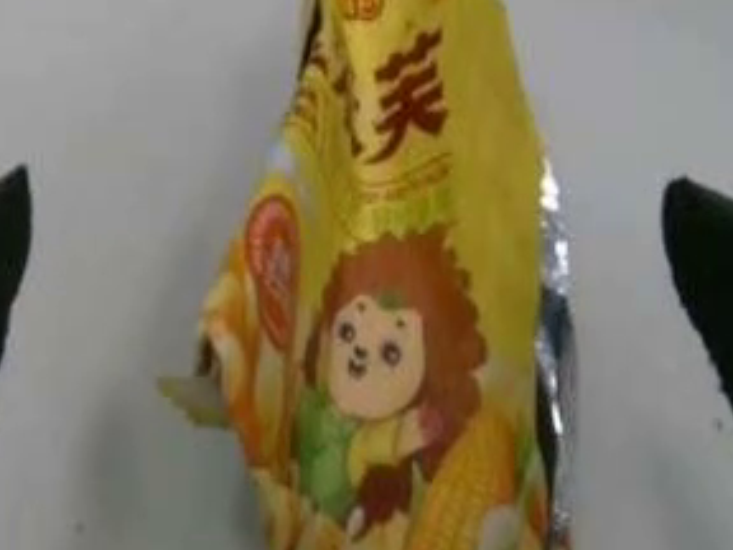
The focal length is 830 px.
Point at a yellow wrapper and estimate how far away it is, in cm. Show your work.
Pixel: (426, 110)
Edge pixels: (214, 286), (537, 261)
Size in pixels = sqrt((537 - 214)**2 + (286 - 261)**2) = 324 px
Actual size ~ 4.8 cm
Depth = focal length * actual size / size in pixels = 830 * 4.8 / 324 = 12.3 cm
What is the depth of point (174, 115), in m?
0.171
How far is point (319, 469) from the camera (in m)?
0.114
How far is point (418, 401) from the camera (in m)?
0.116
